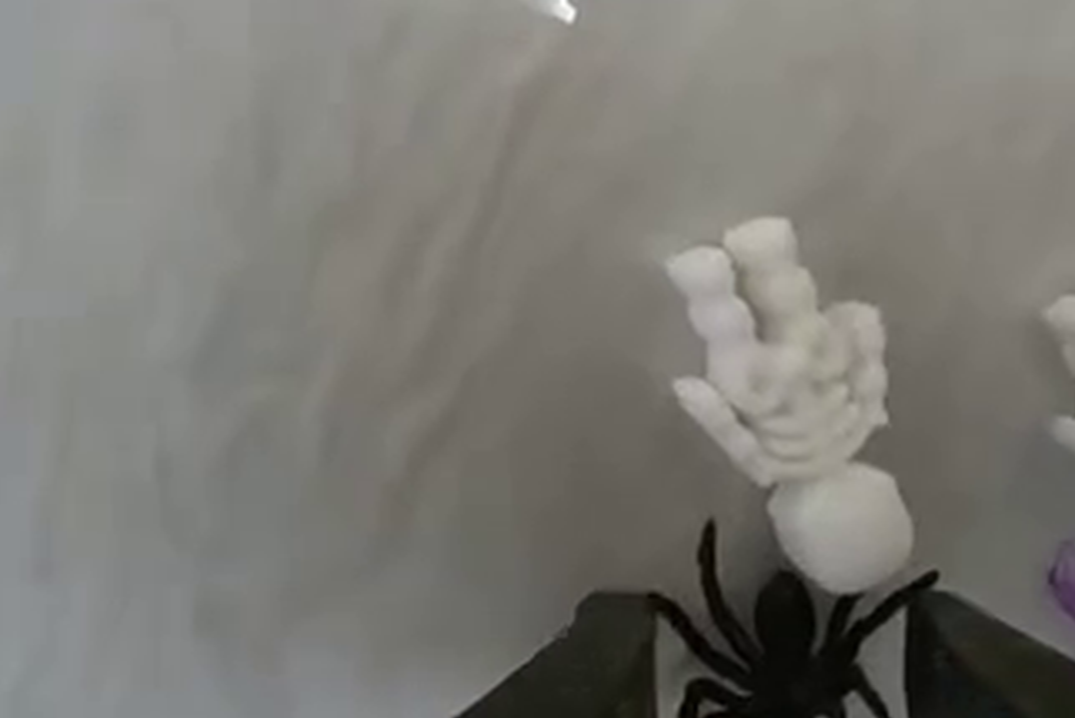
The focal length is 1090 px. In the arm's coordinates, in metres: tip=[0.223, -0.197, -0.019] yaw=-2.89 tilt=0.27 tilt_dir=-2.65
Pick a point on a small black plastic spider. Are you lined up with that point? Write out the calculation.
Small black plastic spider: pixel (782, 666)
Spot straight below the gripper: (783, 637)
Gap right in the image ≈ -0.005 m
Gap up in the image ≈ 0.005 m (measured in the arm's xy plane; from this camera angle, the point appears below the landing spot)
Image right, in the arm's axes = (cos(yaw), sin(yaw)) = (cos(-2.89), sin(-2.89)) = (-0.969, -0.249)
Image up, in the arm's axes = (-sin(yaw), cos(yaw)) = (0.249, -0.969)
Move = gap right × image right + gap up × image up = -0.005 × (-0.969, -0.249) + 0.005 × (0.249, -0.969) = (0.006, -0.004) m
Goal = tip + move = (0.223, -0.197) + (0.006, -0.004) = (0.229, -0.201) m
Length of the move = √(0.006² + (-0.004)²) = 0.007 m
Lined up (within 0.02 m)? 0.007 < 0.02, so yes
